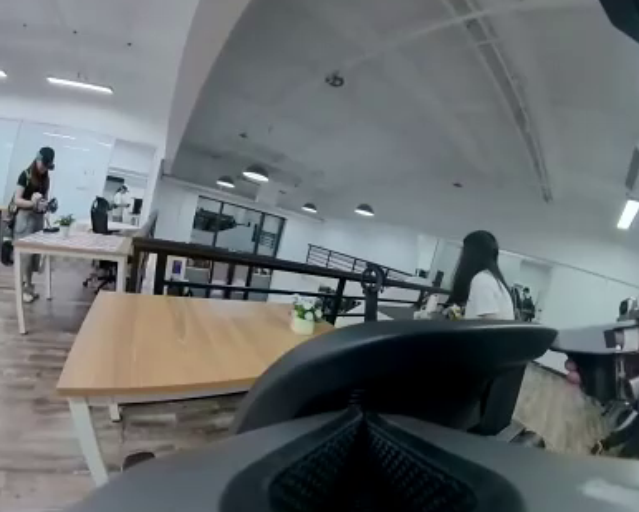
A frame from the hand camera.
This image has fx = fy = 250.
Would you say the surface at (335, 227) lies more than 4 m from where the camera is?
Yes.

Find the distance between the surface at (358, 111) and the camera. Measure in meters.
3.83 m, roughly.

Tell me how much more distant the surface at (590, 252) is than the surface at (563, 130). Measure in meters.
1.03 m more distance.

